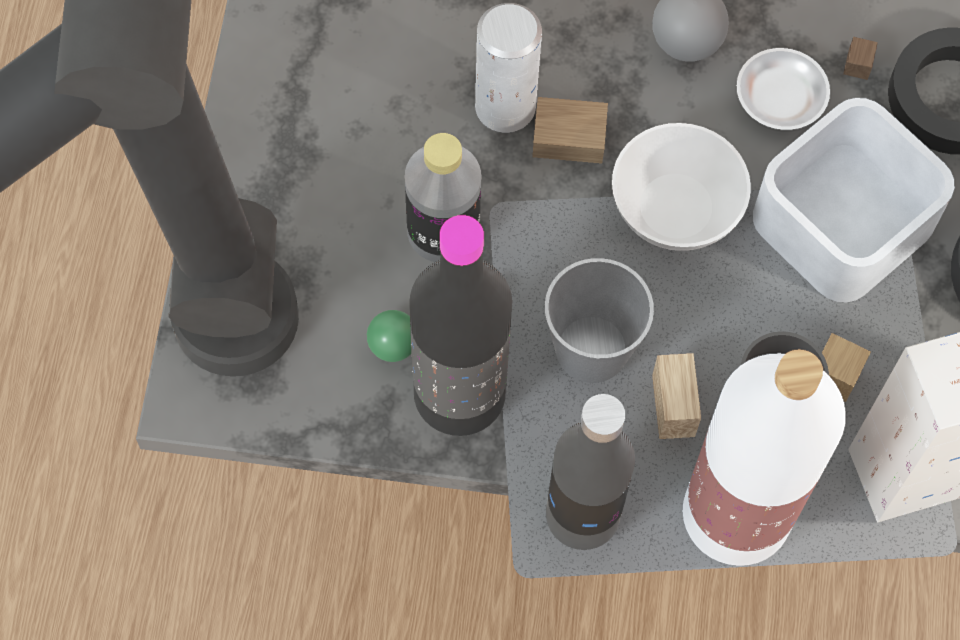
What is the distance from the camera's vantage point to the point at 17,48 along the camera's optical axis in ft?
9.141

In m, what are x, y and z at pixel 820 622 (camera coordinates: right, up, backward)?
(0.428, -0.381, -2.478)

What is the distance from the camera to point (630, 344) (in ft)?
5.302

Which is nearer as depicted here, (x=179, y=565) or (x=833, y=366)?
(x=833, y=366)

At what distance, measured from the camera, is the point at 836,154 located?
1712 millimetres

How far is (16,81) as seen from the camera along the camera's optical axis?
1.216 metres

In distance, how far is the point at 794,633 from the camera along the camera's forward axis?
2.472 metres

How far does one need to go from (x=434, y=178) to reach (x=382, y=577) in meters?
1.033

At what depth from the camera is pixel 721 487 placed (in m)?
1.435

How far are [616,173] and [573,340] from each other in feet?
0.478

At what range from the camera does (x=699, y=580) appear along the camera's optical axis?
2497 millimetres

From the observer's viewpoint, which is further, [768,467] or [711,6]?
[711,6]

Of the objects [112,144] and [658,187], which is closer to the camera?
[658,187]

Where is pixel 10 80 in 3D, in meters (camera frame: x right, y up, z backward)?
(-0.290, 0.148, -1.217)

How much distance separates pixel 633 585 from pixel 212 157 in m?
1.274

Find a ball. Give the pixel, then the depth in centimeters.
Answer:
(690,27), 169.5 centimeters

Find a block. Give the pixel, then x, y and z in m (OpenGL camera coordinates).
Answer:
(860, 58), at (0.334, 0.230, -1.729)

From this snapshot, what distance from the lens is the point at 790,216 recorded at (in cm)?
161.4

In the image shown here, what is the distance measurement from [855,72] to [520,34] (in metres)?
0.328
